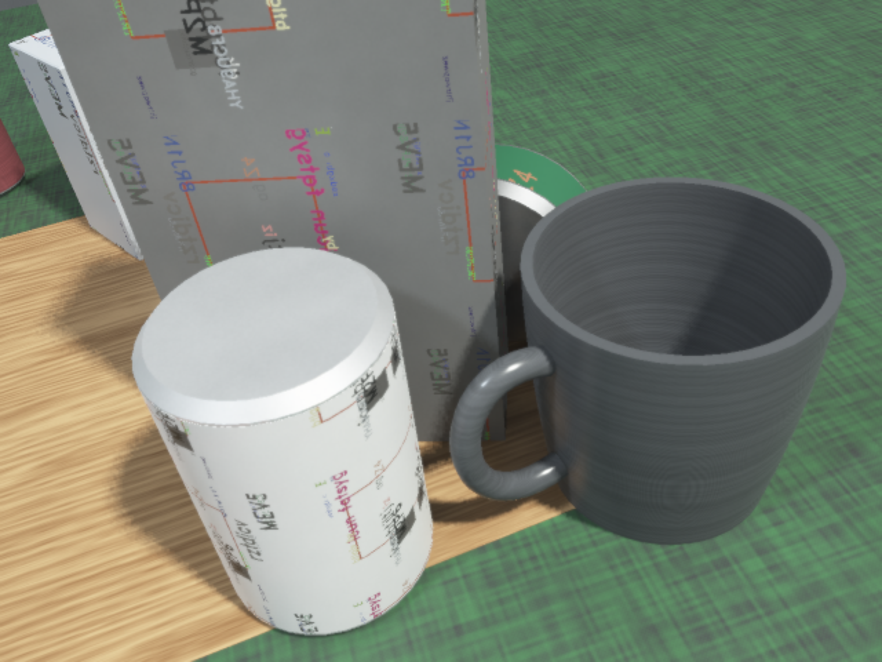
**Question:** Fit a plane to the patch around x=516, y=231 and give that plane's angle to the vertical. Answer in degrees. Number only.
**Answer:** 0

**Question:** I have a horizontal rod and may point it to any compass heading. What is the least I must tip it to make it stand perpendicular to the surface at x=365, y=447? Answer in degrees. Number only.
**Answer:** 0

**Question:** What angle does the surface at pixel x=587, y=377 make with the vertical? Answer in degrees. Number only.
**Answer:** 2

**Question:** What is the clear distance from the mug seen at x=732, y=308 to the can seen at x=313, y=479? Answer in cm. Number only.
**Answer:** 1.1

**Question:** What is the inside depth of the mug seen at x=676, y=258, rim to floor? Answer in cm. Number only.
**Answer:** 8.8

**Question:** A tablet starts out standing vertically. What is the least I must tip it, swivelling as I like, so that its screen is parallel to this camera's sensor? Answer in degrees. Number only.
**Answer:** 41

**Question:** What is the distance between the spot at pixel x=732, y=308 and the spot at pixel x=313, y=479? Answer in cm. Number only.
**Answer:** 17.4

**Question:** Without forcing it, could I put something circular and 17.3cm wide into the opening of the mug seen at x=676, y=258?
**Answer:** no

